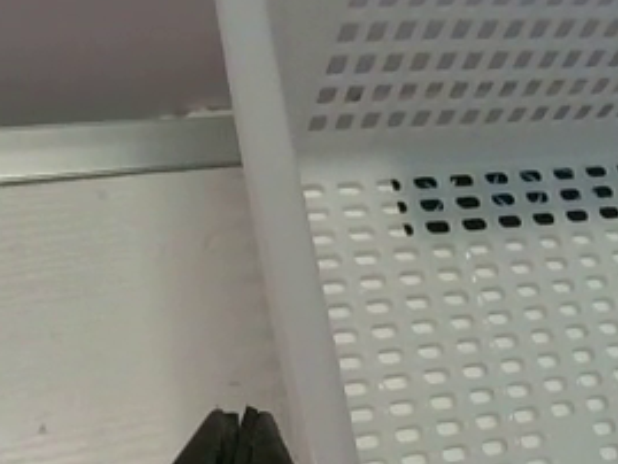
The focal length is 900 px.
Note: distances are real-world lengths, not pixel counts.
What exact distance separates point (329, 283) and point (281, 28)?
3.82 inches

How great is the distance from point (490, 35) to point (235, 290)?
121 mm

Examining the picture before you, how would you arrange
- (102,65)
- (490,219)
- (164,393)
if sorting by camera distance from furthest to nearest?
(490,219) → (102,65) → (164,393)

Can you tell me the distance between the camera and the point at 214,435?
0.13m

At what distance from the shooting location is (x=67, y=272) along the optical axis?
0.993ft

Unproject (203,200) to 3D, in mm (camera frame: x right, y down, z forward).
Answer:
(-38, -11, 328)

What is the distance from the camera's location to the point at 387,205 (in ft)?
1.13

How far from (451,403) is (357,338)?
0.04 meters

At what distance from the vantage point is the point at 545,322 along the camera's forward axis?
1.128 ft

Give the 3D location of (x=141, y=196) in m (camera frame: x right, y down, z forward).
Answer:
(-0.060, -0.012, 0.322)

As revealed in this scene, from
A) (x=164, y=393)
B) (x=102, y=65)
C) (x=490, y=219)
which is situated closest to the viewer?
(x=164, y=393)

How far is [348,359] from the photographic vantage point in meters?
0.32

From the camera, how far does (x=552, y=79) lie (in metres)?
0.34

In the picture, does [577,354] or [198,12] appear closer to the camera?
[198,12]

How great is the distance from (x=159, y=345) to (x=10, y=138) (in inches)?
3.69

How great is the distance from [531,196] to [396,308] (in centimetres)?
8.1

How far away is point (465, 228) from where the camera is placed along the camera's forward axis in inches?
13.84

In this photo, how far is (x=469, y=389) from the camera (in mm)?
324

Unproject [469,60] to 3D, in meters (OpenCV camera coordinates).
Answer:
(0.055, -0.058, 0.318)

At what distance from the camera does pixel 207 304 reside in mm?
312

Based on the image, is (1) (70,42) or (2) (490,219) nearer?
(1) (70,42)

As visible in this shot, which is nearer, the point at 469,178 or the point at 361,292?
the point at 361,292

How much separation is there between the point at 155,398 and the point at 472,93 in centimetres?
15.7
